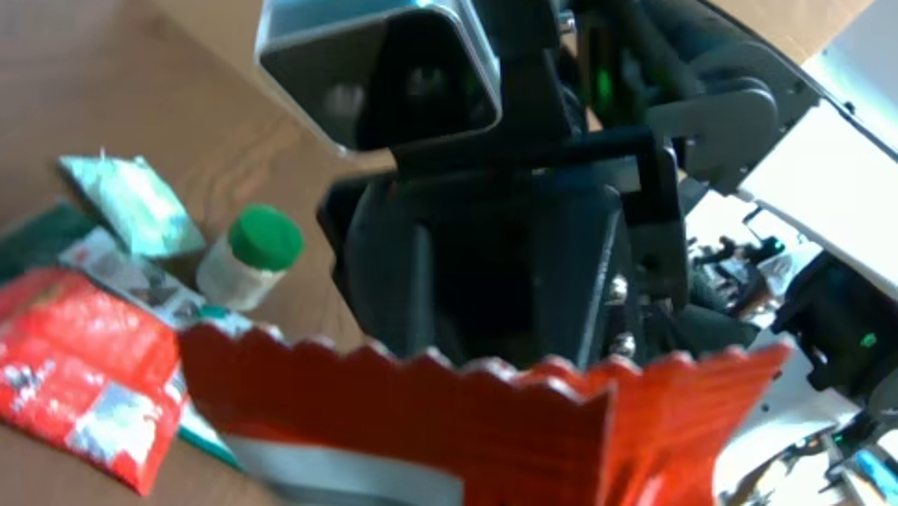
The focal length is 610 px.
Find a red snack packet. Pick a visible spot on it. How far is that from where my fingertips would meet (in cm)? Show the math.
Where the fingertips would meet: pixel (498, 407), depth: about 9.5 cm
Red snack packet: pixel (51, 356), depth: about 38.8 cm
Forward = object depth - fingertip depth = 38.8 - 9.5 = 29.3 cm
Right of the fingertips: about -29.4 cm
Down from the fingertips: about 7.2 cm
Total distance = sqrt(forward^2 + right^2 + down^2) = sqrt(29.3^2 + (-29.4)^2 + 7.2^2) = 42.1 cm
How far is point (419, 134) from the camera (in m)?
0.135
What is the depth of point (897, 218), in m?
0.310
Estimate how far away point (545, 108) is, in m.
0.159
